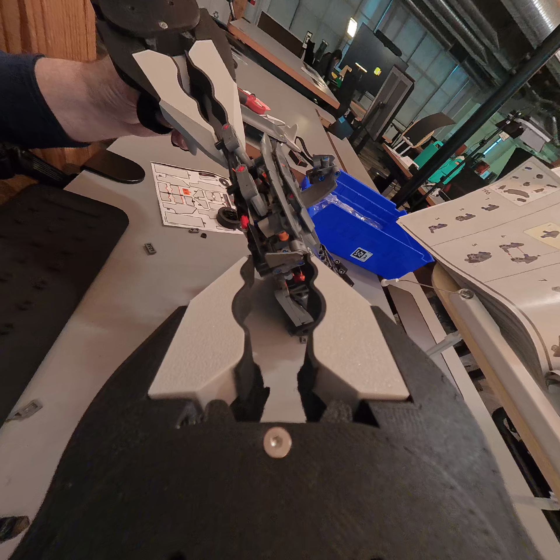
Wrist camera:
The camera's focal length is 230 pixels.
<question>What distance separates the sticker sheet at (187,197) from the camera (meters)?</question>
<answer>I'd say 0.402 m.</answer>
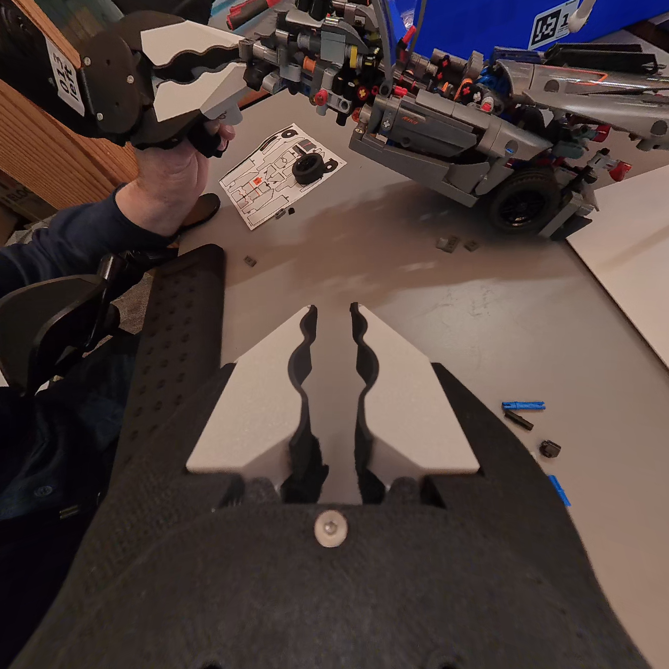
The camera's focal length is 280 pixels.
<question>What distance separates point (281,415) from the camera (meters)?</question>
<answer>I'd say 0.075 m.</answer>
